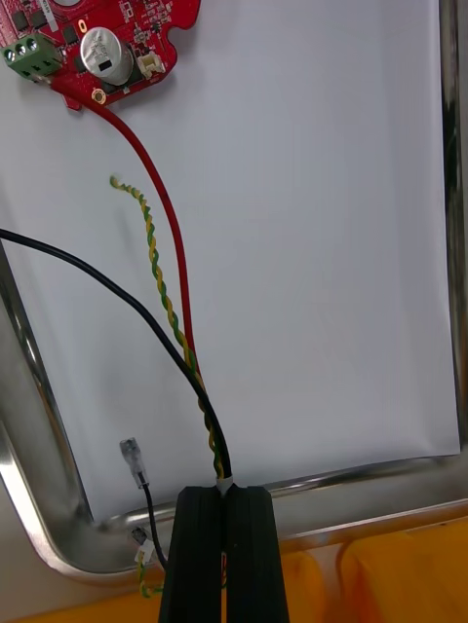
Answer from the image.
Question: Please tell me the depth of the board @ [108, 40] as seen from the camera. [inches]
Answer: 5.4

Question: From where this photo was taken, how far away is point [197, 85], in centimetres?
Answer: 16.4

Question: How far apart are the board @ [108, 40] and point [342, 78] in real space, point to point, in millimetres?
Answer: 98

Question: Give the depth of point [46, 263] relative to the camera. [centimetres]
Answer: 18.2

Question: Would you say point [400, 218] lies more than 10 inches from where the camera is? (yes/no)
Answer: No.

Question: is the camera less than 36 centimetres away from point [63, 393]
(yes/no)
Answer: Yes.

